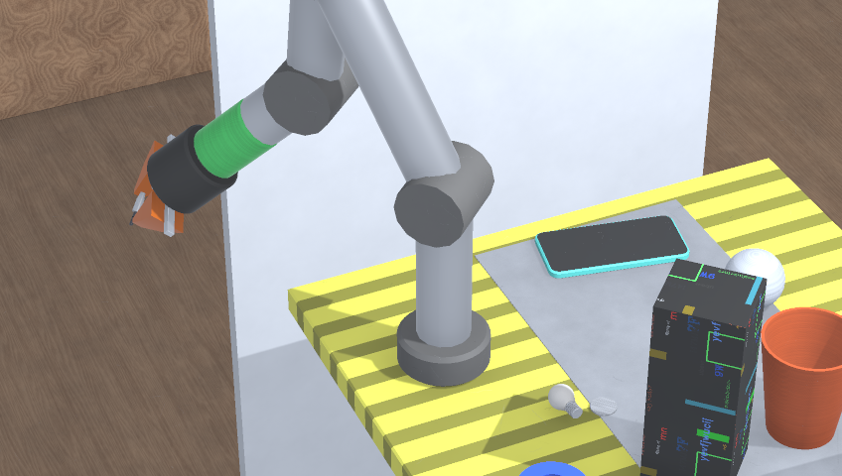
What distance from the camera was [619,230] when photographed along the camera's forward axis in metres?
2.22

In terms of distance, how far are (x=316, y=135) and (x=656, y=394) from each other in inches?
21.10

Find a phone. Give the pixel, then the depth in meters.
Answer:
(611, 246), 2.200 meters

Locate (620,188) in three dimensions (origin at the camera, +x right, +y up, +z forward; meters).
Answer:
(0.221, 0.055, 2.474)

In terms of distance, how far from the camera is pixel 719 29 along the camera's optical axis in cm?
387.9

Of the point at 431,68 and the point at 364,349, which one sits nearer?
the point at 364,349

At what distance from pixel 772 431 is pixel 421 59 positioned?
1.794 ft

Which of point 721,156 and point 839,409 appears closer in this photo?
point 839,409

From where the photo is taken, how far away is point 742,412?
6.204 feet

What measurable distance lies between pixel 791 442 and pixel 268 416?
0.69 metres

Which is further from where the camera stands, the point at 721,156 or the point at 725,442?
the point at 721,156

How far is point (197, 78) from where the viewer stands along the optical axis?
3.75 metres

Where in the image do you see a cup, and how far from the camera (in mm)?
[796, 389], 1922 mm

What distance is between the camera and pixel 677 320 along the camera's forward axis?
5.997 ft

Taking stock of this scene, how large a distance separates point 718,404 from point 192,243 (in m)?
1.64

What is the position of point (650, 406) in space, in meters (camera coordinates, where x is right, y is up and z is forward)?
(0.195, -0.143, 1.892)

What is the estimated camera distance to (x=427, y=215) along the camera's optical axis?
1937 millimetres

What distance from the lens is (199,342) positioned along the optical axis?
3195mm

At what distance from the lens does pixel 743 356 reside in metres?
1.83
